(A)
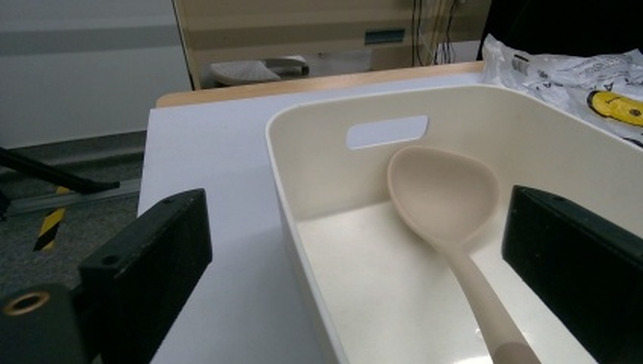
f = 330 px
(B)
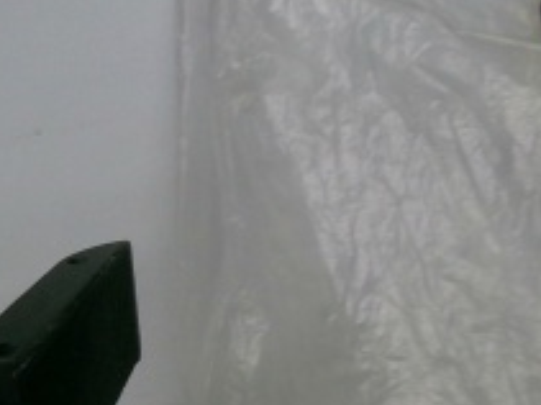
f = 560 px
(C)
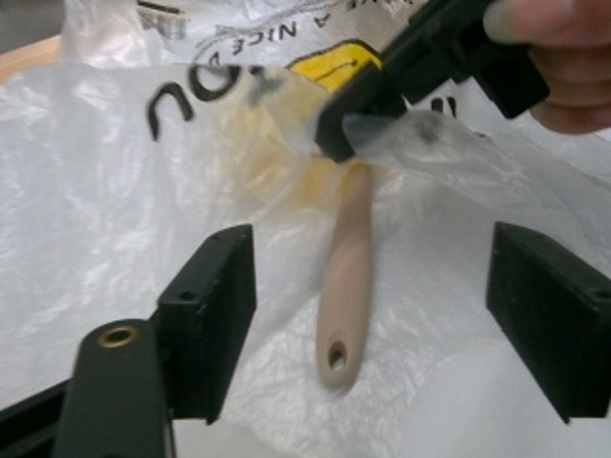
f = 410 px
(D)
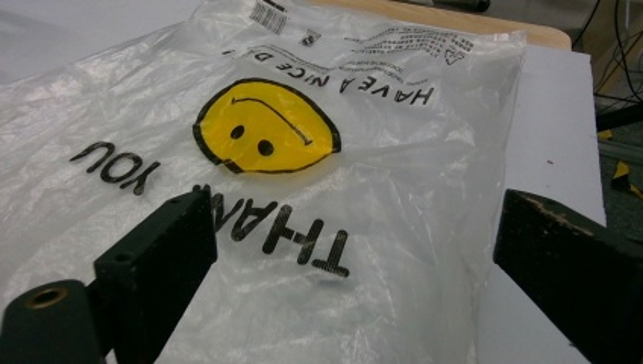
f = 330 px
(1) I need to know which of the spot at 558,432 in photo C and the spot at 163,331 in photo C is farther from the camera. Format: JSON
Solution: {"result": "spot at 558,432 in photo C"}
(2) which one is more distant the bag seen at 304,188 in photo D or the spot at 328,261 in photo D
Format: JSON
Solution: {"result": "bag seen at 304,188 in photo D"}
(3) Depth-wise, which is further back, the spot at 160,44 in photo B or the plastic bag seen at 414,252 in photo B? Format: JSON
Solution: {"result": "spot at 160,44 in photo B"}
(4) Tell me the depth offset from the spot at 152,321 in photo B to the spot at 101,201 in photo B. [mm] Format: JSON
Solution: {"result_mm": 24}
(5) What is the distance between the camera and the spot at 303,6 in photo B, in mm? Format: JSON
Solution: {"result_mm": 214}
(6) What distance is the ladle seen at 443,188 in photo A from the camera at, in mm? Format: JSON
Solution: {"result_mm": 264}
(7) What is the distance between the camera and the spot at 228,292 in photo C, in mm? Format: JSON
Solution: {"result_mm": 85}
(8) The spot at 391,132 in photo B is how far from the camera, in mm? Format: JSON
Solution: {"result_mm": 181}
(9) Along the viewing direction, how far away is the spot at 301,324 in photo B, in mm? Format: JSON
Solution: {"result_mm": 144}
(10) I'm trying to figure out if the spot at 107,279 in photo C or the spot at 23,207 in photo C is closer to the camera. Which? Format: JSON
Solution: {"result": "spot at 107,279 in photo C"}
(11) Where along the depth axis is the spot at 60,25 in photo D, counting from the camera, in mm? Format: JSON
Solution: {"result_mm": 375}
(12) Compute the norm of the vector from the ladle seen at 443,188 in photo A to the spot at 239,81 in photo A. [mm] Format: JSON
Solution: {"result_mm": 1681}
